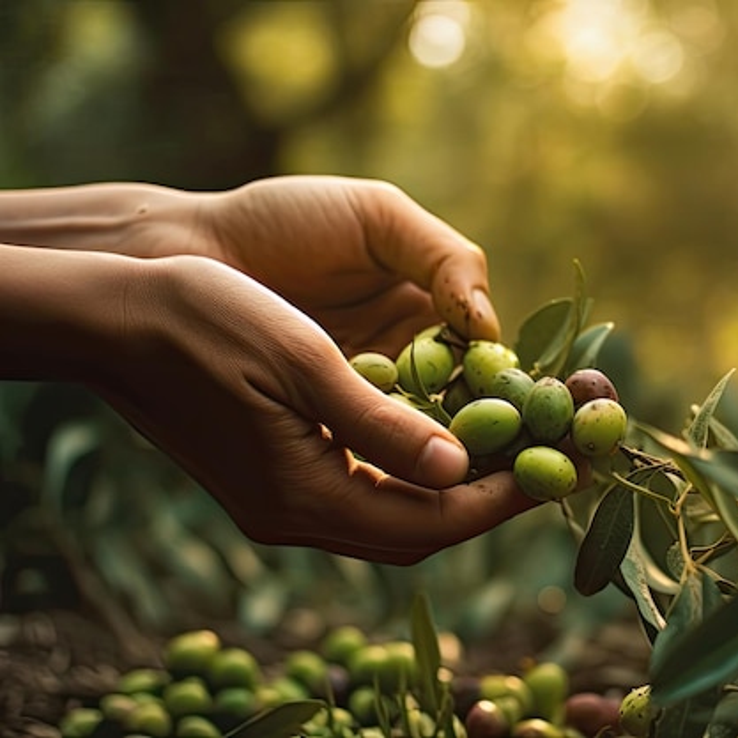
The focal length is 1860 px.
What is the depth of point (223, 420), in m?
0.66
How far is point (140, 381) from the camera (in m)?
0.68
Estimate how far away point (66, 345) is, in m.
0.68
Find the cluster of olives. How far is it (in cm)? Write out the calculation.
Position in the image: (503, 406)
Edges: (354, 356), (616, 448)
Span in pixels = √((616 - 354)² + (448 - 356)²) = 278 px
True span ≈ 9.7 cm
Distance = focal length · true span / span in pixels = 1860 · 9.7 / 278 = 64.9 cm
